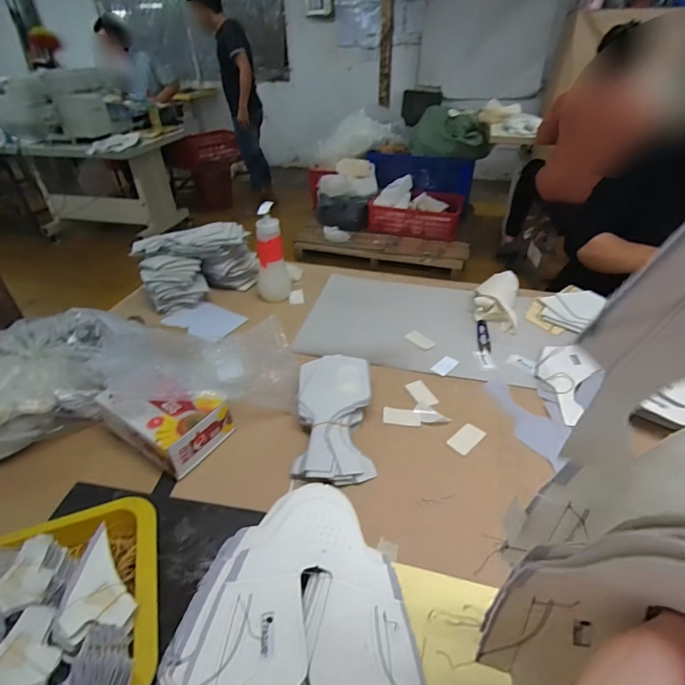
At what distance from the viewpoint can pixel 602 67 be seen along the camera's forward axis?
1664 millimetres

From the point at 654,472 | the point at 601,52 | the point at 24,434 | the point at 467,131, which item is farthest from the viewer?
the point at 467,131

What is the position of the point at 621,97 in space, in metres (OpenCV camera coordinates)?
(1.111, -0.974, 1.636)

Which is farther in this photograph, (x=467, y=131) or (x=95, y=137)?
(x=467, y=131)

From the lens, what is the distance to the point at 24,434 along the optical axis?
549 mm

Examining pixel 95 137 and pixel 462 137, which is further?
pixel 462 137

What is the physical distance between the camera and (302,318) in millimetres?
840

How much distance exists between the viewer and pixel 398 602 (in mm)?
401

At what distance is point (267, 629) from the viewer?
0.36 m

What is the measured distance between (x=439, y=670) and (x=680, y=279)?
14.48 inches

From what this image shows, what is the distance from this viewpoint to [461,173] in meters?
2.44

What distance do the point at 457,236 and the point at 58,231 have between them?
2143mm

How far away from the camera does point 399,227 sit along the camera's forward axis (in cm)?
240.3

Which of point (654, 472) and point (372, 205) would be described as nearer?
point (654, 472)

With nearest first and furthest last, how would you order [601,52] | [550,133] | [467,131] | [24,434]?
[24,434], [601,52], [550,133], [467,131]

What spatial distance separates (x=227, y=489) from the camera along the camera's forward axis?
570 millimetres

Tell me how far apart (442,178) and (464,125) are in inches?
11.79

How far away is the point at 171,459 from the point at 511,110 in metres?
2.55

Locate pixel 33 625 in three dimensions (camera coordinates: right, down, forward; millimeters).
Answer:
(-250, 229, 333)

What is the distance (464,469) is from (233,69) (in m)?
2.51

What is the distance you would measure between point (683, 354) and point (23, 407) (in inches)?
25.88

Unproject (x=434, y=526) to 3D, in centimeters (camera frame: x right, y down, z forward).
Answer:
(10.9, 21.6, 48.3)

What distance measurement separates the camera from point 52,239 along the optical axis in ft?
7.03
